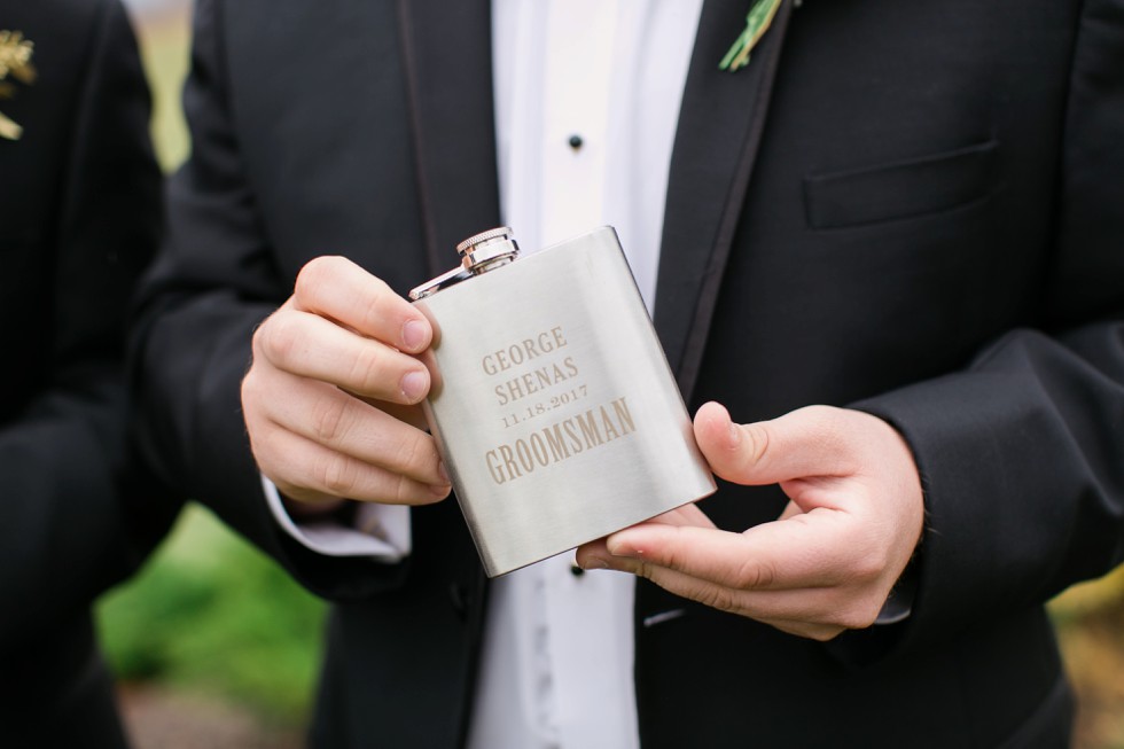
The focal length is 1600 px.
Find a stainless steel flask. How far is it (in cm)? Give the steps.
Position in the image: (554, 399)
Endpoints: (506, 231), (592, 537)
Size in pixels = √((592 − 506)² + (537 − 231)²) = 318 px
Actual size ≈ 11.3 cm
Distance from the camera = focal length × actual size / size in pixels = 1600 × 11.3 / 318 = 56.9 cm
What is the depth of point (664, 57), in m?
0.696
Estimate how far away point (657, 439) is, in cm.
56.8
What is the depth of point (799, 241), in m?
0.671
